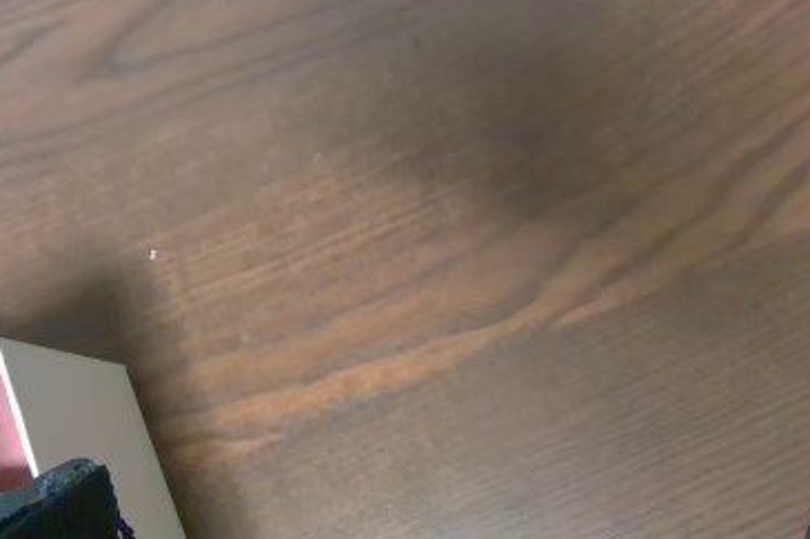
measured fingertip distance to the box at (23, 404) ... 25 centimetres
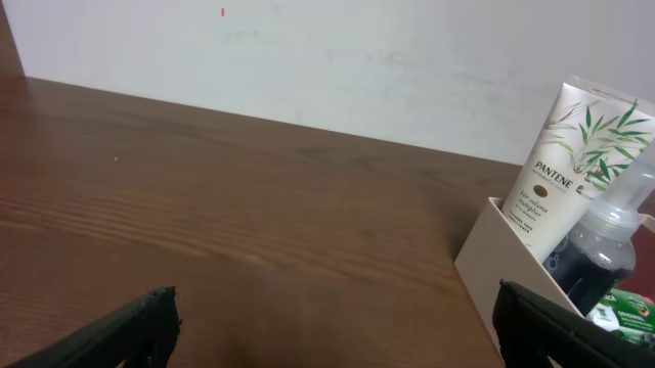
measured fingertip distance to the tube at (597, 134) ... 25 centimetres
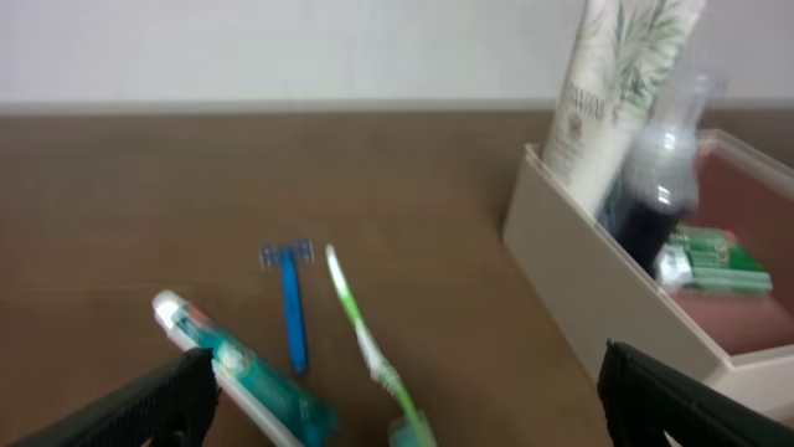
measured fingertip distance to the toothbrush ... 16 centimetres
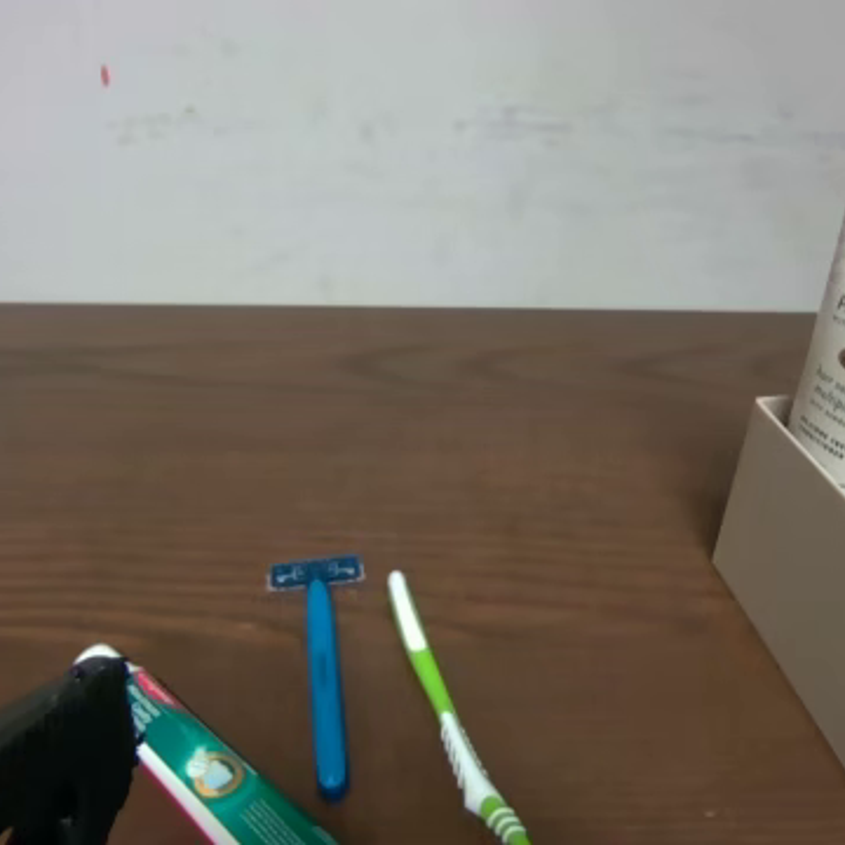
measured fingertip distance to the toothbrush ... 18 centimetres
